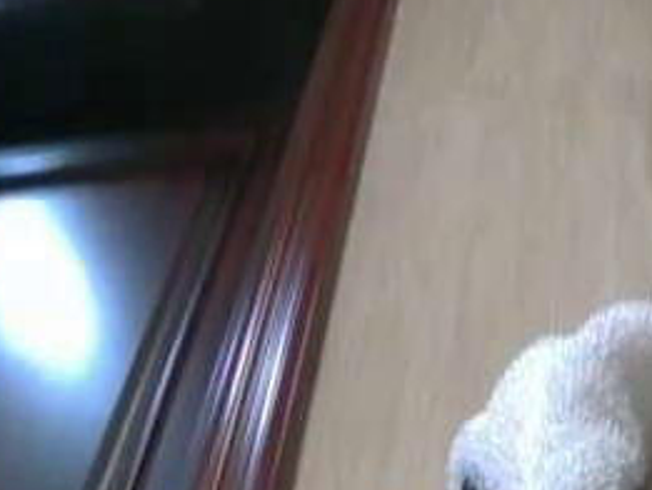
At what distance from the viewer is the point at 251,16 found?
3.250 feet

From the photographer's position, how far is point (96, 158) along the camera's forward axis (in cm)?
101.0

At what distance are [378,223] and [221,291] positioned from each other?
22.0 cm

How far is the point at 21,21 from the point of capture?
3.492 ft

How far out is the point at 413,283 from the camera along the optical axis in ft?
1.851

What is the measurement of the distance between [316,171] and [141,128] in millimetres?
437

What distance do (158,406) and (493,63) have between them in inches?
14.01

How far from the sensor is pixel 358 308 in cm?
56.4

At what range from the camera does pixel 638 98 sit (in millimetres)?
615

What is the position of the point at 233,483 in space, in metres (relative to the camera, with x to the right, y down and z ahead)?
(-0.050, 0.101, 0.480)

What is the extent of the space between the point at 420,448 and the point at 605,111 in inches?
10.87

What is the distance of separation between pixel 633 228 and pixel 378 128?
24.2 centimetres

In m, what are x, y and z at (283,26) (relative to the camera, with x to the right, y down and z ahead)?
(-0.046, -0.192, 0.985)

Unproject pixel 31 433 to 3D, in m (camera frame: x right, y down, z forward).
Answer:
(-0.239, 0.118, 0.741)

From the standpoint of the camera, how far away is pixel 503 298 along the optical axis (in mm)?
528

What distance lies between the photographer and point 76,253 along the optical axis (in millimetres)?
900

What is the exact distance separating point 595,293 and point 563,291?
2.2cm

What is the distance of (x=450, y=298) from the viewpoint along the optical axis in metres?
0.543
